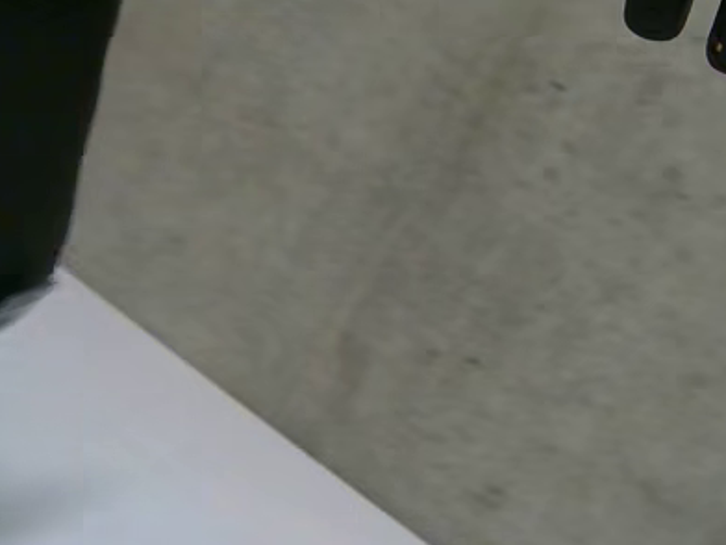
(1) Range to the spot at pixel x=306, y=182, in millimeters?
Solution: About 745 mm from the camera.
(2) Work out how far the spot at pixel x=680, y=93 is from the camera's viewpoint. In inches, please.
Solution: 23.7 in.
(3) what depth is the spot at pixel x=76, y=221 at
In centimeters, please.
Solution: It's about 85.8 cm away.
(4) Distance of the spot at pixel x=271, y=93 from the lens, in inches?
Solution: About 30.0 in.
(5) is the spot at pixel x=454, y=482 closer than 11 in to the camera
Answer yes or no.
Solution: no
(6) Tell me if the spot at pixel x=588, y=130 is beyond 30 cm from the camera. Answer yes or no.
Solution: yes
